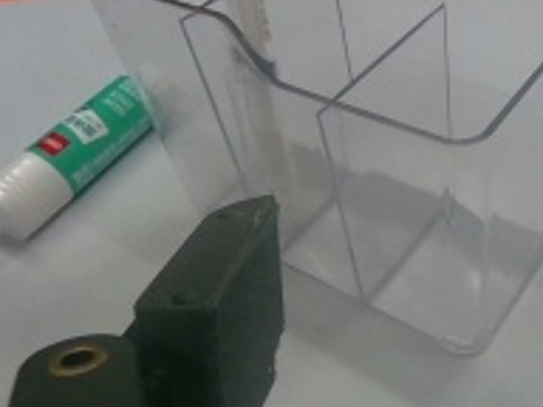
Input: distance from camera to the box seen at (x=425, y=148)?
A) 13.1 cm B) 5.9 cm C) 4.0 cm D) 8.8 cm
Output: A
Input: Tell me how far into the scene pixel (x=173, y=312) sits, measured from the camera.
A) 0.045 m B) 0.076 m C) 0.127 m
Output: B
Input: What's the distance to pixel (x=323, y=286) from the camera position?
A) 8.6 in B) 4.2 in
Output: A
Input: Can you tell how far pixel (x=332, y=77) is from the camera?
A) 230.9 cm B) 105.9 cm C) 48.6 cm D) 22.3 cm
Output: D
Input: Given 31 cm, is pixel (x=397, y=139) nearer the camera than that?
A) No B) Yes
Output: B
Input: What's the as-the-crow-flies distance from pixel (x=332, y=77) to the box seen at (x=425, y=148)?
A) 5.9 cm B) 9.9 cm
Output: B
